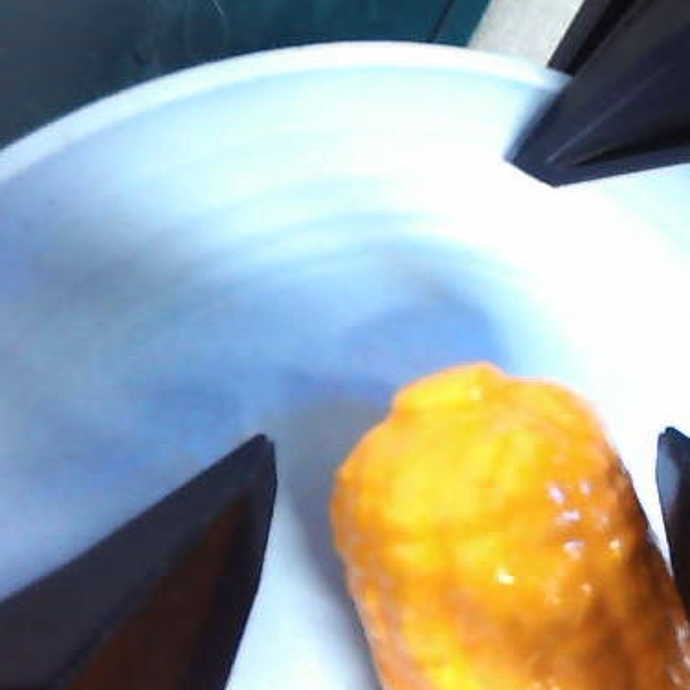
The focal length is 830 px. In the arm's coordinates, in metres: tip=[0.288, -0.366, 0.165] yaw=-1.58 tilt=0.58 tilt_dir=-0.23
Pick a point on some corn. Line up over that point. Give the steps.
Corn: at (501, 566)
Spot straight below the gripper: (475, 454)
Error right in the picture ≈ 0.000 m
Error up in the picture ≈ -0.014 m
Picture right, in the arm's axes = (cos(yaw), sin(yaw)) = (cos(-1.58), sin(-1.58)) = (-0.009, -1.000)
Picture up, in the arm's axes = (-sin(yaw), cos(yaw)) = (1.000, -0.009)
Move = error right × picture right + error up × picture up = 0.000 × (-0.009, -1.000) + (-0.014) × (1.000, -0.009) = (-0.014, 0.000) m
Goal = tip + move = (0.288, -0.366) + (-0.014, 0.000) = (0.274, -0.366) m
Distance to move = √((-0.014)² + 0.000²) = 0.014 m
Lined up before the move (within 0.02 m)? 0.014 < 0.02, so yes
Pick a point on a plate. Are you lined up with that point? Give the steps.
Plate: at (145, 345)
Spot straight below the gripper: (475, 454)
Error right in the picture ≈ -0.055 m
Error up in the picture ≈ 0.018 m
Picture right, in the arm's axes = (cos(yaw), sin(yaw)) = (cos(-1.58), sin(-1.58)) = (-0.009, -1.000)
Picture up, in the arm's axes = (-sin(yaw), cos(yaw)) = (1.000, -0.009)
Move = error right × picture right + error up × picture up = -0.055 × (-0.009, -1.000) + 0.018 × (1.000, -0.009) = (0.018, 0.055) m
Goal = tip + move = (0.288, -0.366) + (0.018, 0.055) = (0.306, -0.311) m
Distance to move = √(0.018² + 0.055²) = 0.058 m
Lined up (within 0.02 m)? 0.058 ≥ 0.02, so no
